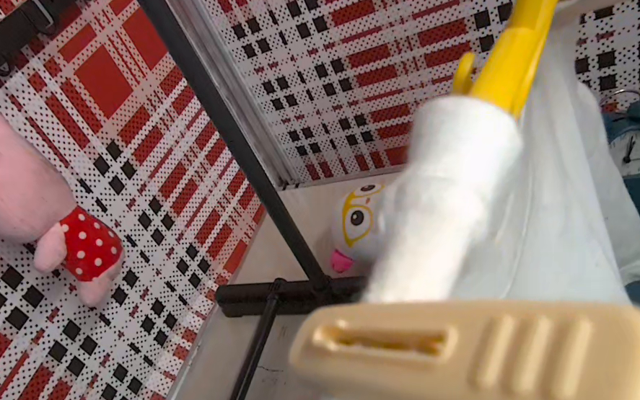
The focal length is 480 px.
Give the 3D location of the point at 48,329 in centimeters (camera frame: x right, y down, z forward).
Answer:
(-34.0, 15.3, 57.6)

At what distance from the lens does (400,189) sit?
100 mm

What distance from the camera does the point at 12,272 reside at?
1.789 ft

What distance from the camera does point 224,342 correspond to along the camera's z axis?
71.6cm

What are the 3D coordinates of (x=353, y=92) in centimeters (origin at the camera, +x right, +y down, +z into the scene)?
(5.5, -16.4, 85.5)

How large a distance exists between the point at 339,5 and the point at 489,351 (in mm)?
760

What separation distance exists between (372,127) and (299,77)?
0.499ft

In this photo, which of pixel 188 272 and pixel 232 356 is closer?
pixel 232 356

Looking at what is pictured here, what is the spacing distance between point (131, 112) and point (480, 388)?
0.74 metres

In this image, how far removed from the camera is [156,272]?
0.74m

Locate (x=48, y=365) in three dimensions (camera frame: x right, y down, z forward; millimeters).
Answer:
(-340, 195, 570)

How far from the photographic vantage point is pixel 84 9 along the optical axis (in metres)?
0.67

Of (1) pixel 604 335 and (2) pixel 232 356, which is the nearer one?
(1) pixel 604 335

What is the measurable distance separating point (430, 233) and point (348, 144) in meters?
0.84

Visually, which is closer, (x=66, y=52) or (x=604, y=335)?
(x=604, y=335)

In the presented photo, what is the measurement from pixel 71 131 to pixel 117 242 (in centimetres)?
17.6

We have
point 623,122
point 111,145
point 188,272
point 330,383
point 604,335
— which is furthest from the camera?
point 188,272

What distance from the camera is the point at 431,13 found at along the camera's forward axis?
29.09 inches

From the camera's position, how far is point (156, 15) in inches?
17.91

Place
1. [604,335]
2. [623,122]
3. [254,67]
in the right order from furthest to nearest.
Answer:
[254,67], [623,122], [604,335]

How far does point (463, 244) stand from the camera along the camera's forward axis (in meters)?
0.09

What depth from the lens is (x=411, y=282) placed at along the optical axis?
0.09 m
